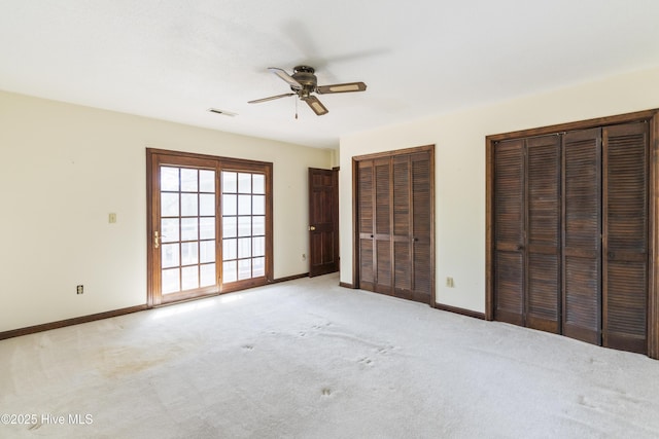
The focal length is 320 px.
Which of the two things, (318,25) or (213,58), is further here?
(213,58)

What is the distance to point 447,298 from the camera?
4.11m

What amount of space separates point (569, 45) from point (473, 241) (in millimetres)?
2171

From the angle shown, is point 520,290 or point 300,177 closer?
point 520,290

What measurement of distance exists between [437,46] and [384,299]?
10.9 feet

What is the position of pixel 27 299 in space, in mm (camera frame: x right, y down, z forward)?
(-3240, 861, 3387)

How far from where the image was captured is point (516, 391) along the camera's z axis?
229 cm

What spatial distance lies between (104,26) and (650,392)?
4553 millimetres

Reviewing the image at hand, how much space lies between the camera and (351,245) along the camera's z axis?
523cm

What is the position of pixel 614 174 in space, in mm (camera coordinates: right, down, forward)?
(2642, -420, 2932)

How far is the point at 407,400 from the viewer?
2.18m

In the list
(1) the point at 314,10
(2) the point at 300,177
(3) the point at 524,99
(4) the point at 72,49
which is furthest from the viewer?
(2) the point at 300,177

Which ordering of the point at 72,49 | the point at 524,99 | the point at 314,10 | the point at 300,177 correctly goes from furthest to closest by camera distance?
the point at 300,177, the point at 524,99, the point at 72,49, the point at 314,10

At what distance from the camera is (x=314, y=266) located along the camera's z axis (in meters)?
6.17

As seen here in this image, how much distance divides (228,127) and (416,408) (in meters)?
4.28

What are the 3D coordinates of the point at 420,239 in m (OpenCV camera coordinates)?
(1.27, 0.27, 4.39)

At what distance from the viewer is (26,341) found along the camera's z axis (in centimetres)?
318

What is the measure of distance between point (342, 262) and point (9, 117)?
4.50 metres

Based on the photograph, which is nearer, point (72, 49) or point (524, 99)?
point (72, 49)

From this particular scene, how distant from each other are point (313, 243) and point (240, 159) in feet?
6.83

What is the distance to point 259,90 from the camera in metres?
3.25

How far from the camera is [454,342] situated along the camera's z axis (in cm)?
311

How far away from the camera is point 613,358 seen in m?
2.76
